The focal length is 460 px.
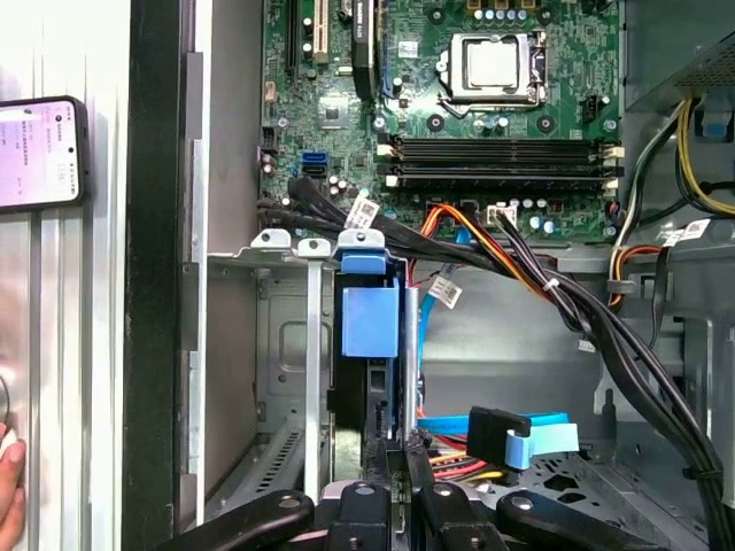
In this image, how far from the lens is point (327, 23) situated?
31.1cm

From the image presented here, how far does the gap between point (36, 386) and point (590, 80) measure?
45.9 centimetres

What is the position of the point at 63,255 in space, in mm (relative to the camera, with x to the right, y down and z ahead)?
(-227, -20, 338)

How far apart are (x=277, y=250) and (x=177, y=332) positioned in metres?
0.05

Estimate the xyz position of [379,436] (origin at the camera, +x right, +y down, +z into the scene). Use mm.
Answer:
(5, 60, 177)

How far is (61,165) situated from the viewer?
32.4 cm

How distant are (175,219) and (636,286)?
0.26m

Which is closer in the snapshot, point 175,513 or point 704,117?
point 175,513

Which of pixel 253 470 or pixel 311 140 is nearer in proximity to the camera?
pixel 253 470

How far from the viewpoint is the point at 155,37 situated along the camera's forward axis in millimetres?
157

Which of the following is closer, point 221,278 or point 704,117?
point 221,278

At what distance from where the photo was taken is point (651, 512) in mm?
229

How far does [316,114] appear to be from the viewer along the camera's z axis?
0.31 m

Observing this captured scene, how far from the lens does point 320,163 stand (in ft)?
1.01

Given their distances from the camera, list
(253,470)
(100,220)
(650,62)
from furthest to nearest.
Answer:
1. (100,220)
2. (650,62)
3. (253,470)

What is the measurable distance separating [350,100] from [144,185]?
0.634 ft

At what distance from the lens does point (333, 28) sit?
312mm

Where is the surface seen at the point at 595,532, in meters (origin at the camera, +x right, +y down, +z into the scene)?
(0.051, 0.055, 0.099)

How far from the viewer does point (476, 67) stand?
0.31 metres

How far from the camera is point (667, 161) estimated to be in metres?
0.31

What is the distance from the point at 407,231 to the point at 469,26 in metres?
0.17

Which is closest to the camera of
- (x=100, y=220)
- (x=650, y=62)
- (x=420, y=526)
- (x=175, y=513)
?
(x=420, y=526)

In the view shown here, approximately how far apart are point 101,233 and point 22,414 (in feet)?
0.49
